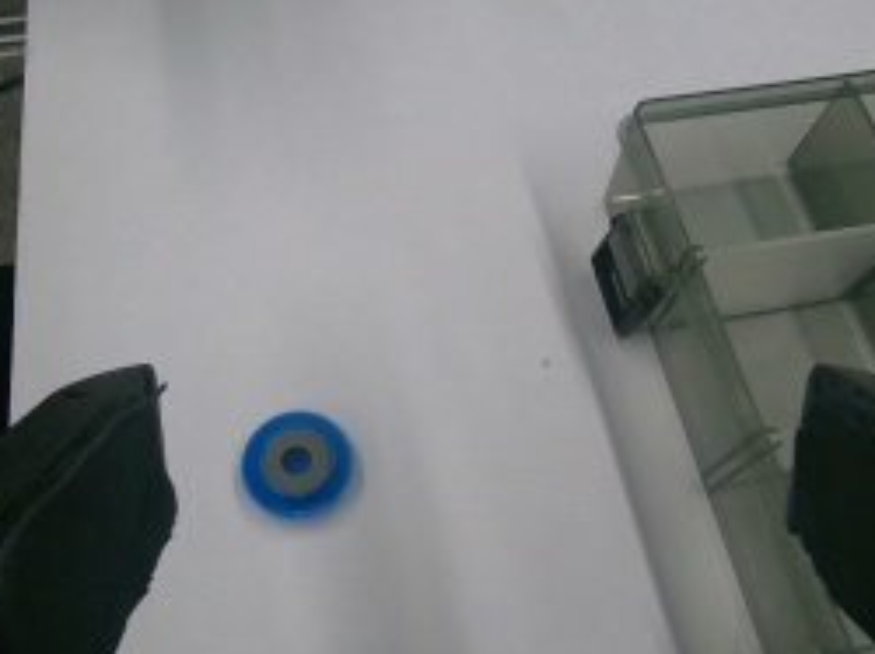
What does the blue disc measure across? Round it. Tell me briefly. 1 inch, roughly.
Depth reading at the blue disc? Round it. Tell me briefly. Close to 8 inches.
